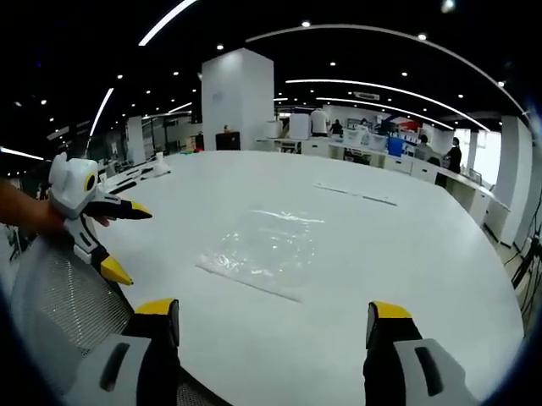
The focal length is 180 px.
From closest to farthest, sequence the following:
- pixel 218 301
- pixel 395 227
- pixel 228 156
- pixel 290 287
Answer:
pixel 218 301 → pixel 290 287 → pixel 395 227 → pixel 228 156

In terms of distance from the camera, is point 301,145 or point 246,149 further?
point 246,149

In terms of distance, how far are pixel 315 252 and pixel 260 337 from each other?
0.170 metres

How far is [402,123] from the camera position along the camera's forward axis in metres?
4.384

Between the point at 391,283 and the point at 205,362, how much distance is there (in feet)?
0.880

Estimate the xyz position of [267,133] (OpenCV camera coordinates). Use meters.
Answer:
(-0.064, -1.301, 2.586)

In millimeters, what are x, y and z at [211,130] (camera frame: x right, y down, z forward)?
(-1027, -1469, 2693)

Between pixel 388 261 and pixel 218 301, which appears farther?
pixel 388 261

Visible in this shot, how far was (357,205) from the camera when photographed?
17.88 inches

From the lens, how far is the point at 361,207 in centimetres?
44.2

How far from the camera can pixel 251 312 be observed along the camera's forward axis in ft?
0.627

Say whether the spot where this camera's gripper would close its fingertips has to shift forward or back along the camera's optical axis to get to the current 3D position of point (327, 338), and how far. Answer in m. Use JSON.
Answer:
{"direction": "forward", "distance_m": 0.028}

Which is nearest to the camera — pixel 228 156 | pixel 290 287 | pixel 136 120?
pixel 290 287

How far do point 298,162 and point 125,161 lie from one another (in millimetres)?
5599

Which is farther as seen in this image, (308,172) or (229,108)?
(229,108)

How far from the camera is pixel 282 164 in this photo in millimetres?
884

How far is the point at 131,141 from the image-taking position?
3910 mm

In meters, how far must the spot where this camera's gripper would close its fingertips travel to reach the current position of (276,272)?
0.127

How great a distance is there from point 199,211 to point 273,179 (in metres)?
0.312

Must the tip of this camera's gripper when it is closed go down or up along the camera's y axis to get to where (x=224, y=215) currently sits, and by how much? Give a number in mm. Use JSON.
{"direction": "up", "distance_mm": 58}

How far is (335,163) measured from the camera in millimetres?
944

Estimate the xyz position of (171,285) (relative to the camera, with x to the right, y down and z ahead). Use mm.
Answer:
(-145, 101, 217)

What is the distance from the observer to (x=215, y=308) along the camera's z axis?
0.194 m

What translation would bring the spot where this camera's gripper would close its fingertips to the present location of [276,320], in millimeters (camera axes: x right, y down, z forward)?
(-5, 66, 53)

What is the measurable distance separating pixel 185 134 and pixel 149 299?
610.0 centimetres

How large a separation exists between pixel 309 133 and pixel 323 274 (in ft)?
8.613

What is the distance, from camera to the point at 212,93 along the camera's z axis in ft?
7.876
